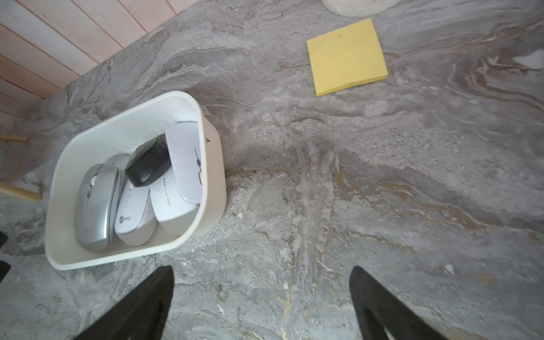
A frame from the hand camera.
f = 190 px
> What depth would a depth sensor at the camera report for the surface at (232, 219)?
9.4 in
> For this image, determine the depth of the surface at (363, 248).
7.3 in
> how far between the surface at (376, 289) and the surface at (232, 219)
7.2 in
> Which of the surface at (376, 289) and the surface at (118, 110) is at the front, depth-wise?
The surface at (376, 289)
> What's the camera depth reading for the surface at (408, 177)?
7.4 in
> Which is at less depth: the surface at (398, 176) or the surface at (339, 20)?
The surface at (398, 176)
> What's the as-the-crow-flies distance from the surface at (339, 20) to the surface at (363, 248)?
10.4 in
